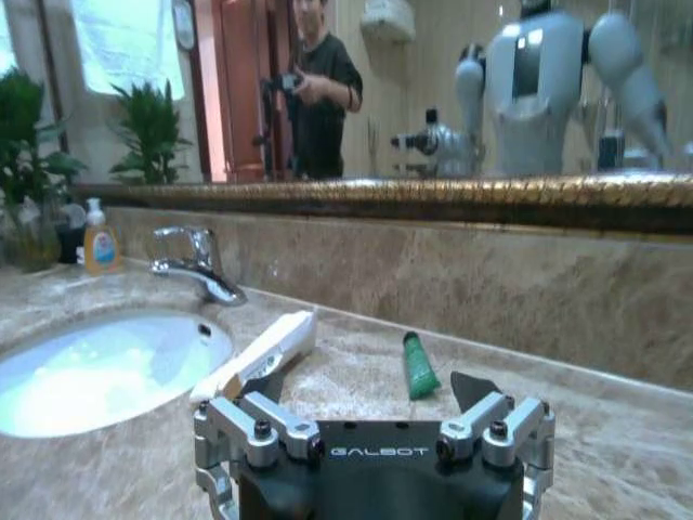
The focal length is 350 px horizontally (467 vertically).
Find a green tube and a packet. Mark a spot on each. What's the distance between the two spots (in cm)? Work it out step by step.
Green tube: at (418, 365), depth ≈ 42.6 cm
Packet: at (259, 352), depth ≈ 42.6 cm
Gap in the image plane ≈ 19.3 cm
Depth gap = 42.6 - 42.6 = 0.0 cm
Distance = sqrt(gap in the image plane^2 + depth gap^2) = sqrt(19.3^2 + 0.0^2) = 19.3 cm
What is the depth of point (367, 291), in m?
0.604
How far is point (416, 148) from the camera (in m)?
1.163
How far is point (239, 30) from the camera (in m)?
2.369
